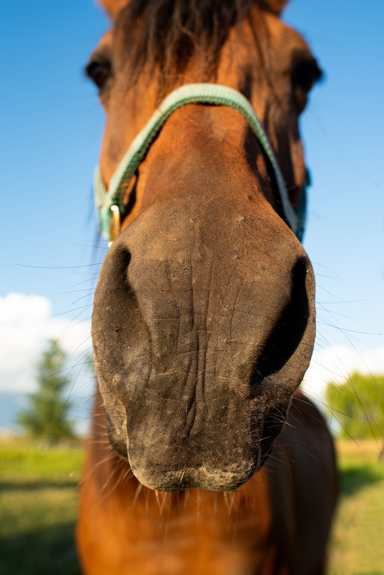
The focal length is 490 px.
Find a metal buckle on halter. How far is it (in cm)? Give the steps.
Pixel: (114, 224)
Edges: (109, 247), (116, 205)
Size in pixels = sqrt((116 - 109)**2 + (247 - 205)**2) = 43 px
Real size ~ 4.2 cm
Distance = focal length * real size / size in pixels = 490 * 4.2 / 43 = 47.9 cm
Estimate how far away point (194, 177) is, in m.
0.368
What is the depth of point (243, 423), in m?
0.319
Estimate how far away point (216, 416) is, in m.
0.318
